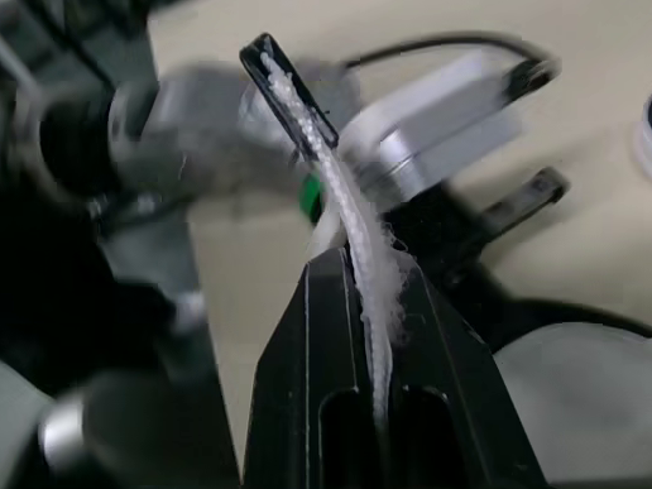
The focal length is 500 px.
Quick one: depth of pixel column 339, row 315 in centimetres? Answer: Maybe 7.1 cm.
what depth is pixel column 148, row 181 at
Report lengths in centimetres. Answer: Approximately 25.4 cm.
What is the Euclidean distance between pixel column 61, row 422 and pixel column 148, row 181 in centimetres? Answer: Around 21.7 cm, point to point.
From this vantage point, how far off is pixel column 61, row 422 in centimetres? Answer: Depth: 35.9 cm.
